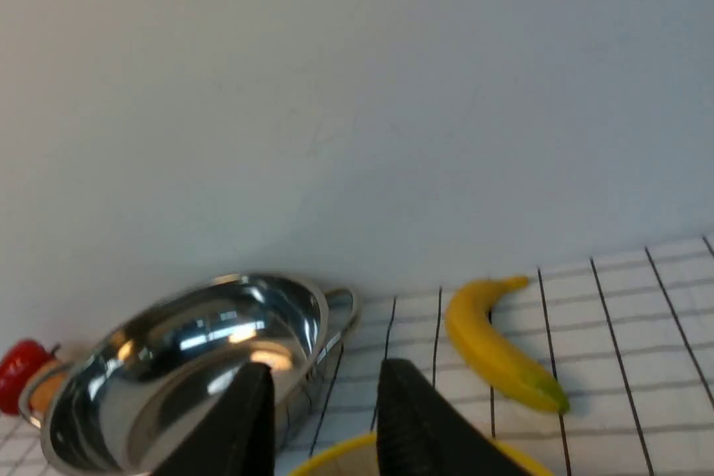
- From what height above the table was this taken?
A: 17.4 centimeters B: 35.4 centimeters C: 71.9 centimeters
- B
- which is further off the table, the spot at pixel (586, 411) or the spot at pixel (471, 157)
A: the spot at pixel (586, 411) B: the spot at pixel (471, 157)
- B
